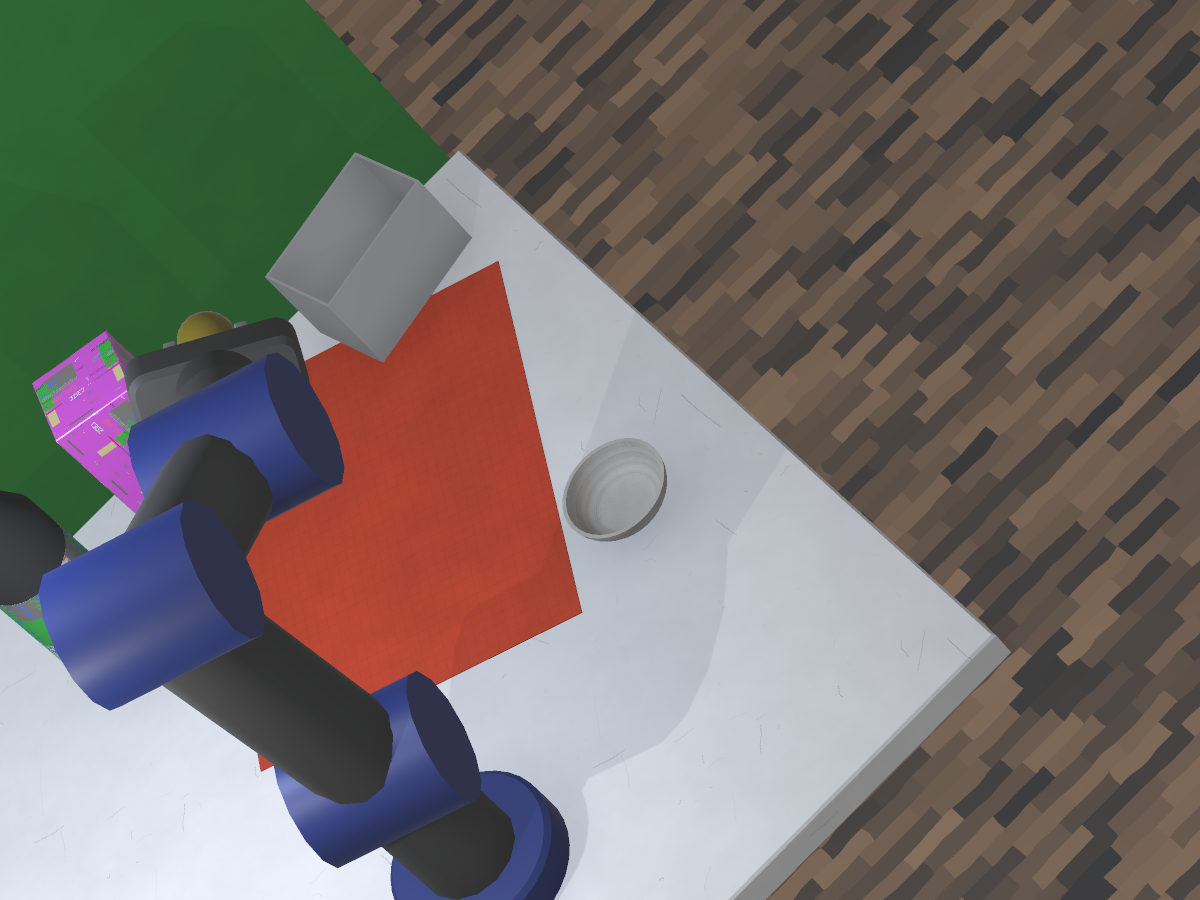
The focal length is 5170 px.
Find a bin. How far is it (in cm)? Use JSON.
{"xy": [369, 257], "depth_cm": 394.4}
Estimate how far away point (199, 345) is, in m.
3.579
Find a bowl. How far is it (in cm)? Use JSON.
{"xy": [615, 490], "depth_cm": 380.5}
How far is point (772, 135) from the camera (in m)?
4.782
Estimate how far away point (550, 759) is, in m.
3.709
